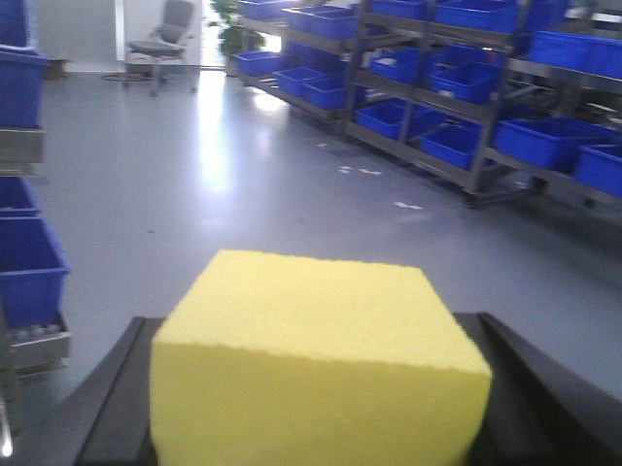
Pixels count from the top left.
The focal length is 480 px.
**Question:** how far pixel (86,155) from the yellow foam block located at (316,379)
**Answer:** 322 centimetres.

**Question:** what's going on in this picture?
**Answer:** a yellow block is held up close to the camera, with a grey floor and shelves of blue bins behind it.

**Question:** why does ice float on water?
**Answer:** ice is less dense than liquid water, so it floats.

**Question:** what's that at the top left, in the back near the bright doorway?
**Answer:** it's a grey chair.

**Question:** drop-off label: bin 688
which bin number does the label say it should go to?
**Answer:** it should go to bin 688.

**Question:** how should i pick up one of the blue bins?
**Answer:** hold it with both hands on opposite sides and keep it level so nothing tips out.

